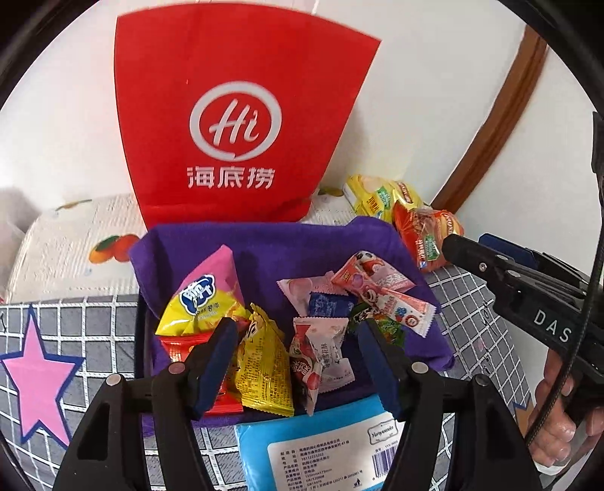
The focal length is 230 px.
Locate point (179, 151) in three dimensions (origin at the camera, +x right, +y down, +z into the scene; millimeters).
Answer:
(-114, -105, 183)

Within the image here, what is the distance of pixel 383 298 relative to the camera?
0.697ft

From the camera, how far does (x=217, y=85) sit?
14.0 cm

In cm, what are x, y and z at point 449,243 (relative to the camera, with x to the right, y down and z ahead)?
(9.8, -1.2, 12.7)

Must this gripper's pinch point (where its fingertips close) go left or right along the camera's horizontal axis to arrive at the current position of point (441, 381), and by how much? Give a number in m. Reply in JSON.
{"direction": "right", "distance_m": 0.049}

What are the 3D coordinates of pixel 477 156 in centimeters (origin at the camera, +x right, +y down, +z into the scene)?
(46.4, -26.9, 41.7)

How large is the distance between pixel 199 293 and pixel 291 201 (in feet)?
0.551

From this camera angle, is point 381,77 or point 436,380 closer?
point 436,380

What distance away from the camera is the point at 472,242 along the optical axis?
112 mm

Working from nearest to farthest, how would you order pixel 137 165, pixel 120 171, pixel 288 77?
1. pixel 288 77
2. pixel 137 165
3. pixel 120 171

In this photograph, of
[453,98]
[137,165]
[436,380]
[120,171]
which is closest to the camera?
[436,380]

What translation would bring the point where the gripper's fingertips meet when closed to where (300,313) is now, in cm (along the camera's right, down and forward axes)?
(0.3, 1.9, 10.1)

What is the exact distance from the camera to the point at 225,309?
173 millimetres

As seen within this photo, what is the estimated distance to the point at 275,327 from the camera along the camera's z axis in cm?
18.5

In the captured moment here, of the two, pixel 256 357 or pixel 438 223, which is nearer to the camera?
pixel 256 357

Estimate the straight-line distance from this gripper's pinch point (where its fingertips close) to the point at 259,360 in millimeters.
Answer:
57

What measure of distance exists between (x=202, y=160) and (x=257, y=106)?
77 mm

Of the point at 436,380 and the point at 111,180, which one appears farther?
the point at 111,180

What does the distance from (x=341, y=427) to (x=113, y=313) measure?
0.246 m

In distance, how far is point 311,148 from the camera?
0.224 m

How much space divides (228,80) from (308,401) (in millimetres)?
254

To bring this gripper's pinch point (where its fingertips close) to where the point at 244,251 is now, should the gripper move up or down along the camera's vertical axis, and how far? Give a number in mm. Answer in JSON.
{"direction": "up", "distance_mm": 46}

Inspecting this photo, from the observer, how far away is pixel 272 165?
23.0cm

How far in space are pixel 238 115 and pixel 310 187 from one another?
0.130 meters

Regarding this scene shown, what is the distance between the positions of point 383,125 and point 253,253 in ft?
1.054

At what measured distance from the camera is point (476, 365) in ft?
0.835

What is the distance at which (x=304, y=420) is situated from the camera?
137 mm
